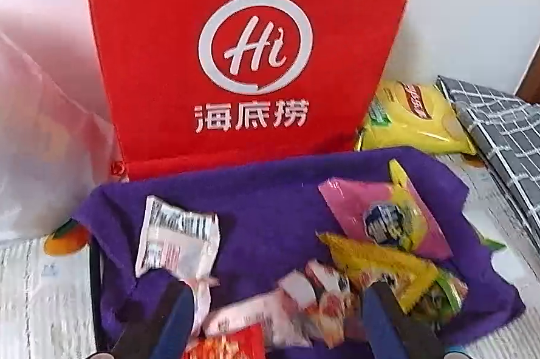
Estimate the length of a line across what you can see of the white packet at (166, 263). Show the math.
Real size ≈ 6.1 cm
Endpoints: (136, 259), (210, 271)
Size in the image = √((210 - 136)² + (271 - 259)²) = 75 px
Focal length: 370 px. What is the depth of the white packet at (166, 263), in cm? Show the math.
Distance from the camera = focal length × real size / size in the image = 370 × 6.1 / 75 = 30.1 cm
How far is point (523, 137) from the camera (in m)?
0.469
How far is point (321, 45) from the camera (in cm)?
26.4
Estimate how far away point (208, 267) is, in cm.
29.5
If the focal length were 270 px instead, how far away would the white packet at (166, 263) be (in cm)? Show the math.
Distance from the camera = focal length × real size / size in the image = 270 × 6.1 / 75 = 22.0 cm
